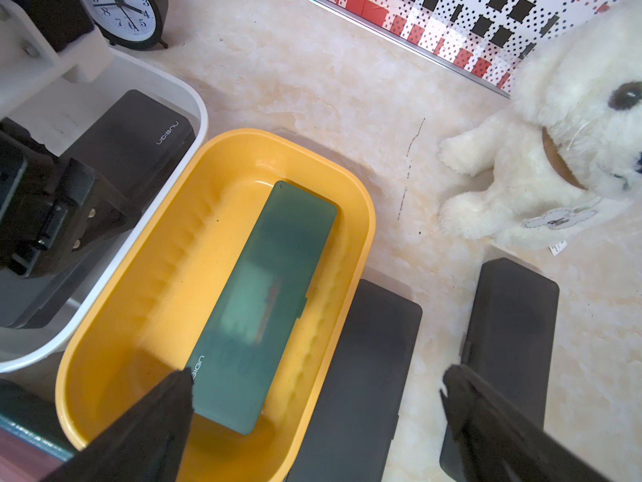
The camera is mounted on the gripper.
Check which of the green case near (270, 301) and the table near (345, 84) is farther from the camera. the table
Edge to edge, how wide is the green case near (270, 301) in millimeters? 68 mm
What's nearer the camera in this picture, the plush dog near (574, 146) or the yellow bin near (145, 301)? the plush dog
